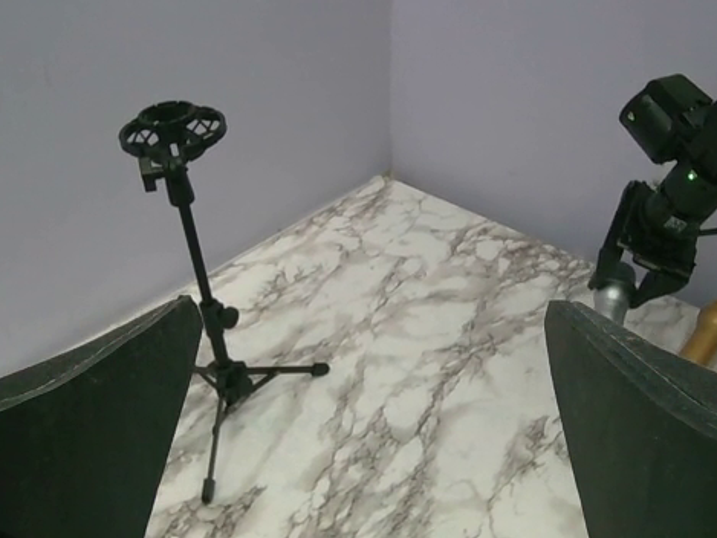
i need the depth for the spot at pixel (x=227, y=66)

~30.7 in

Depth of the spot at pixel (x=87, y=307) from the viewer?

~30.6 in

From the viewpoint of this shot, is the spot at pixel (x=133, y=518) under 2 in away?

no

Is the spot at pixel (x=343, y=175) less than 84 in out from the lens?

yes

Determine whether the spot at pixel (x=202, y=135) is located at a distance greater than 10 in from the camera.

yes

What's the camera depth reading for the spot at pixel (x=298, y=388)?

~27.7 in

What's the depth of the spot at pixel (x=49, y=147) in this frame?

~26.1 in

